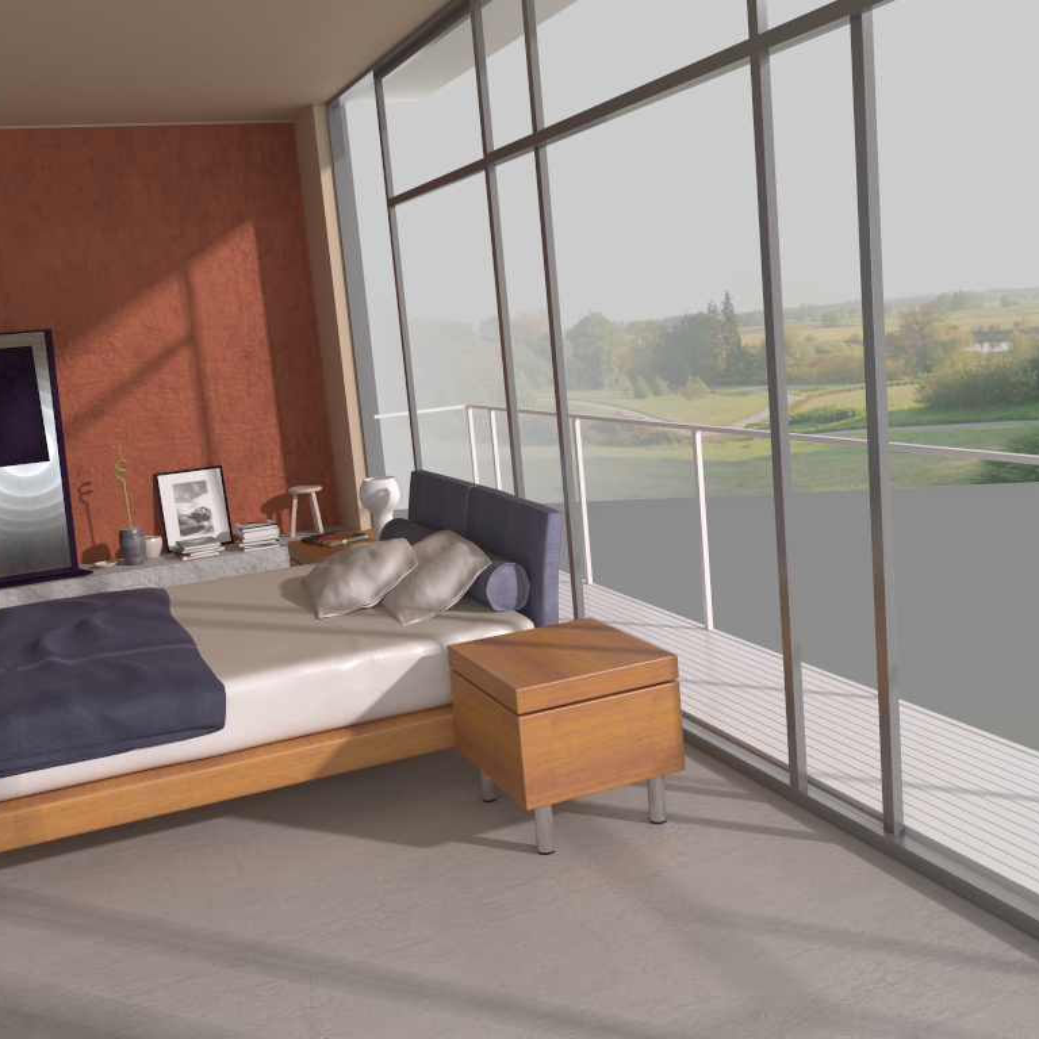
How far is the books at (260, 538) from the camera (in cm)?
827.1
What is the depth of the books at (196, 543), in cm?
814.6
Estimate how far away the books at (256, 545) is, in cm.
828.5
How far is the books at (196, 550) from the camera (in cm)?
816.1
